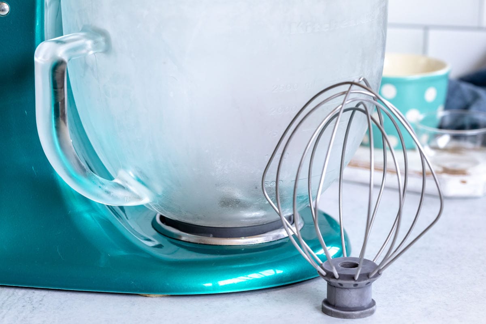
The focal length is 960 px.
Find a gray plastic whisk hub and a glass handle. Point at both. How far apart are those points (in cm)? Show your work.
Gray plastic whisk hub: at (349, 288), depth ~ 62.6 cm
Glass handle: at (58, 122), depth ~ 61.9 cm
Gap across the image ~ 21.8 cm
Depth gap = 62.6 - 61.9 = 0.7 cm
Distance = sqrt(gap across the image**2 + depth gap**2) = sqrt(21.8**2 + 0.7**2) = 21.8 cm
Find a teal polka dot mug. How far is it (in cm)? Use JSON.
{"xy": [411, 92], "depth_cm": 100.0}
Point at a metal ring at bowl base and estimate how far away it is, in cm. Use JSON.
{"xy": [218, 240], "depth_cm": 69.5}
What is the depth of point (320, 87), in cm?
62.9
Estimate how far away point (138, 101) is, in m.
0.623
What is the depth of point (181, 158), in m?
0.635
